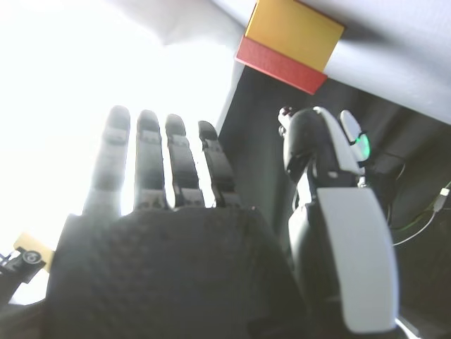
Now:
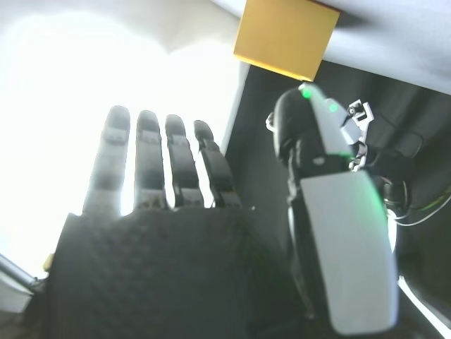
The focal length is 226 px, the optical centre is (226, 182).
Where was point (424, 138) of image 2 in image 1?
[400, 156]
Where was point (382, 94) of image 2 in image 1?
[366, 111]
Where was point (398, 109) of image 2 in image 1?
[379, 126]
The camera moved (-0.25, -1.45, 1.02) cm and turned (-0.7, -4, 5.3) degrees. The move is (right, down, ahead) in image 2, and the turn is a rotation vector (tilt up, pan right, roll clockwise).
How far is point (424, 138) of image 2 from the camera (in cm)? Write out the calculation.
Same point in image 1: (400, 156)
Lens distortion: too large to triangulate
Depth ≈ 73.1 cm
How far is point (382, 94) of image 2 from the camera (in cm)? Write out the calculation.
Same point in image 1: (366, 111)
Lens distortion: too large to triangulate
Depth ≈ 78.1 cm
